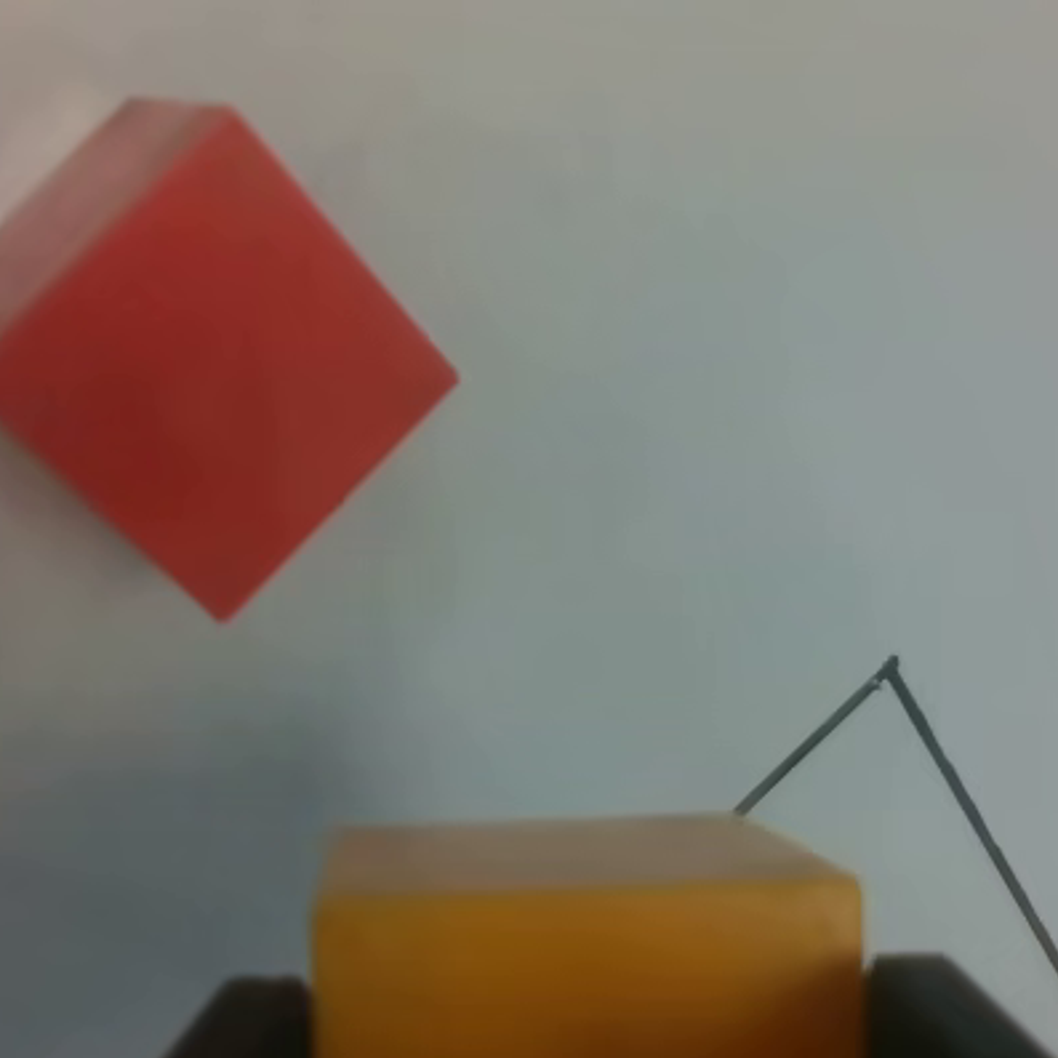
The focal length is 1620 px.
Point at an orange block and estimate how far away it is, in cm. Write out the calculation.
Pixel: (587, 1027)
Endpoints: (315, 1047), (862, 1047)
Apparent size = 862 - 315 = 547 px
Actual size: about 4.2 cm
Distance = focal length * actual size / apparent size = 1620 * 4.2 / 547 = 12.4 cm
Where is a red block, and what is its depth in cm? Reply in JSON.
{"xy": [169, 321], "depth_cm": 16.9}
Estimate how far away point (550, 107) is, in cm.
22.6
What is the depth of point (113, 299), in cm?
16.6
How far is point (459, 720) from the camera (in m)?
0.25
